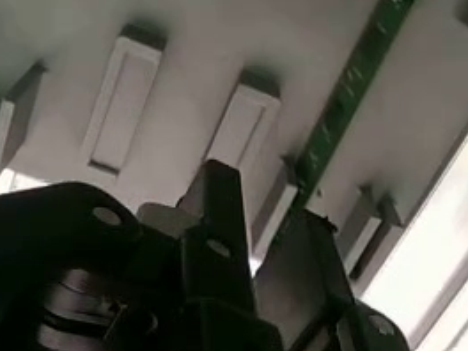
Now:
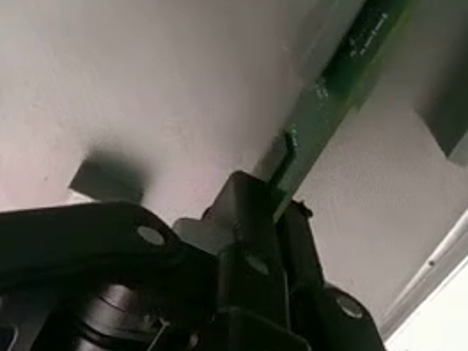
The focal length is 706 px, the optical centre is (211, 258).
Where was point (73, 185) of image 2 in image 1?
[238, 85]
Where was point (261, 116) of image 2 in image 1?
[355, 28]
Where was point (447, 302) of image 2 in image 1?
out of view
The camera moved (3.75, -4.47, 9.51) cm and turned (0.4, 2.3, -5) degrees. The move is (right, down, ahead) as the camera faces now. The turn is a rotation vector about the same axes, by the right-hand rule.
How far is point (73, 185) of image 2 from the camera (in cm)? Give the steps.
In image 1: (238, 85)
Lens distortion: small
Corrected for the turn = (238, 85) rotated by (-0.4, -2.3, 5) degrees = (224, 92)
Shift in x = 224 - 73 = 151 px
Pixels from centre = 224 - 211 = 13 px
Depth = (focal length * move right - pixels from centre * move ahead) / shift = (706 * 3.75 - 13 * 9.51) / 151 = (2647.5 - 123.63) / 151 = 2523.87 / 151 = 16.7 cm
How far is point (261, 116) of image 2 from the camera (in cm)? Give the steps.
In image 1: (355, 28)
Lens distortion: small
Corrected for the turn = (355, 28) rotated by (-0.4, -2.3, 5) degrees = (344, 47)
Shift in x = 344 - 261 = 83 px
Pixels from centre = 344 - 211 = 133 px
Depth = (focal length * move right - pixels from centre * move ahead) / shift = (706 * 3.75 - 133 * 9.51) / 83 = (2647.5 - 1264.83) / 83 = 1382.67 / 83 = 16.7 cm
